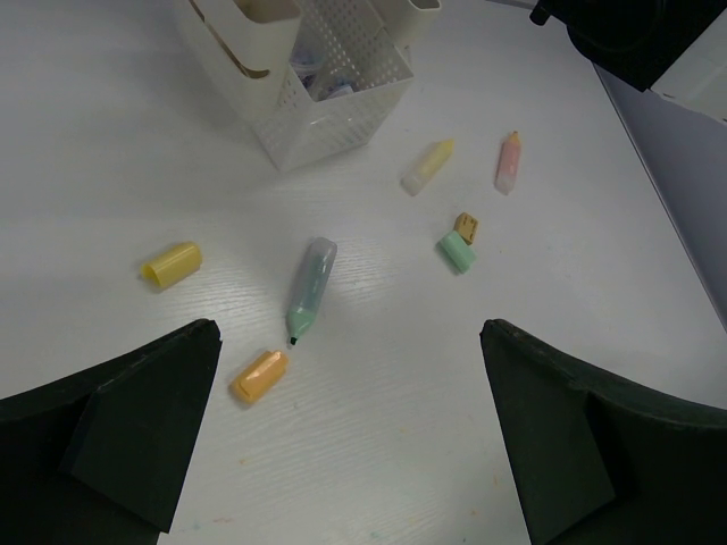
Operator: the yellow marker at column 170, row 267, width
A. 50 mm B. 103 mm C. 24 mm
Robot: C. 24 mm
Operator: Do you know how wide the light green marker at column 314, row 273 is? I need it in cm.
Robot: 2.5 cm.
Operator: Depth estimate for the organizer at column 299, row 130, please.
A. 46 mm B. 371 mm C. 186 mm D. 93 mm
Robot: B. 371 mm
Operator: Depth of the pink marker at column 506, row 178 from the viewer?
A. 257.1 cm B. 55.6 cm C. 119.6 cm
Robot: B. 55.6 cm
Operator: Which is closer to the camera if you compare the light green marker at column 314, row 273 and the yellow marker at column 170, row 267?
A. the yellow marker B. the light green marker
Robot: A. the yellow marker
